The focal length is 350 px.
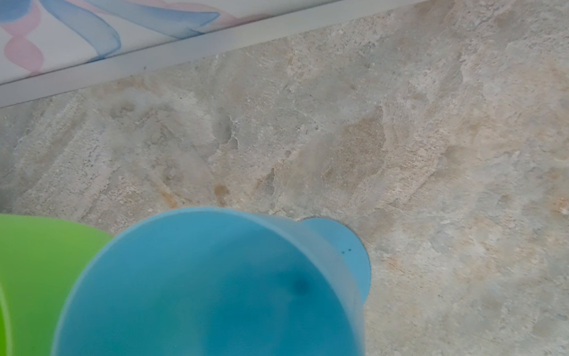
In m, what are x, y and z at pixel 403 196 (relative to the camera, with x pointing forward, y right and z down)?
(0.235, 0.084, 0.013)

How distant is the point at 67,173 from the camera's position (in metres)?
0.316

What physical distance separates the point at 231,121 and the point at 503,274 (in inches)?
8.76

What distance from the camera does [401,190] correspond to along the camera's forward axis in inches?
9.30

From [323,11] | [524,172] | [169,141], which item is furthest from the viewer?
[169,141]

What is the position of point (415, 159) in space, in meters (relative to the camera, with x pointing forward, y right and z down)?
(0.235, 0.093, -0.012)

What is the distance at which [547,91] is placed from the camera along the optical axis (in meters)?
0.214

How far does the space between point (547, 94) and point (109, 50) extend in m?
0.352

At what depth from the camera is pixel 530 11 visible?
0.730ft

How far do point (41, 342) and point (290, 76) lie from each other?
0.691ft

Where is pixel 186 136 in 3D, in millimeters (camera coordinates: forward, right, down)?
(288, -75, -30)

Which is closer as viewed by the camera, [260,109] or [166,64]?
[260,109]

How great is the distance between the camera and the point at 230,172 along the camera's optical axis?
0.274m

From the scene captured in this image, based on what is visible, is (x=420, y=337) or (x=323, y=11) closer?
(x=420, y=337)

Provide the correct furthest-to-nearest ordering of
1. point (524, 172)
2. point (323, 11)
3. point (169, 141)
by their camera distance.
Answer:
point (169, 141)
point (323, 11)
point (524, 172)

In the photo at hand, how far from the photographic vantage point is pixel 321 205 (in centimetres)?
25.2

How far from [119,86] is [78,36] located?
4.8 centimetres

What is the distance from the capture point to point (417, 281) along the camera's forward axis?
227 millimetres

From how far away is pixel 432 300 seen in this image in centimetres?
22.3

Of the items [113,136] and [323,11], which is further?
[113,136]

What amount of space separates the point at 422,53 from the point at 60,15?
0.267 metres

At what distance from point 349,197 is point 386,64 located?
0.311 feet

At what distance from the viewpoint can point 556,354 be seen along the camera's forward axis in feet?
0.646
